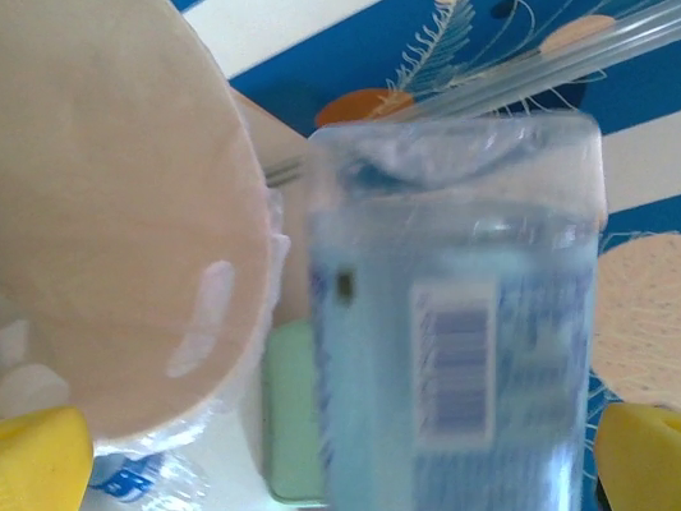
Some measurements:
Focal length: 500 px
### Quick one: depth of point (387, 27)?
About 62.1 cm.

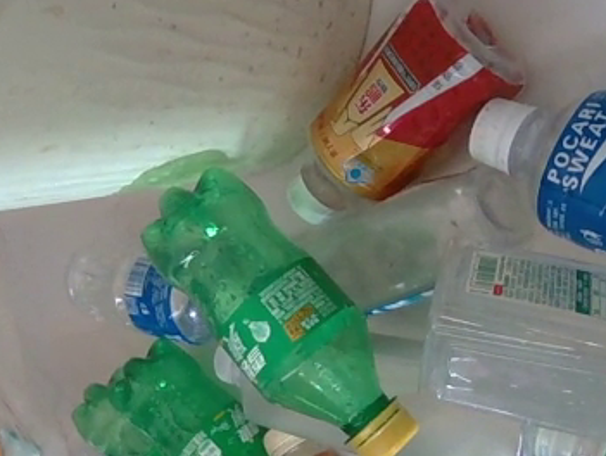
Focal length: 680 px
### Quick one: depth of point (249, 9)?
About 30.2 cm.

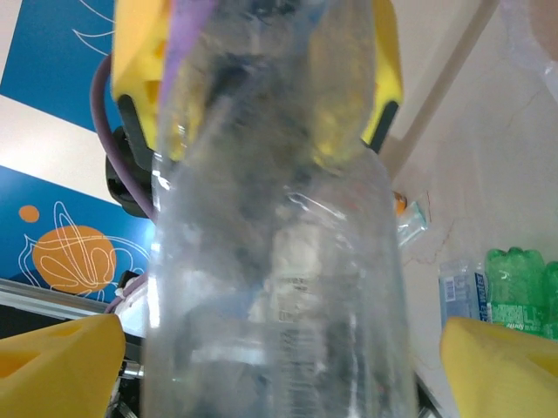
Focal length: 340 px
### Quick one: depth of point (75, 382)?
About 7.4 cm.

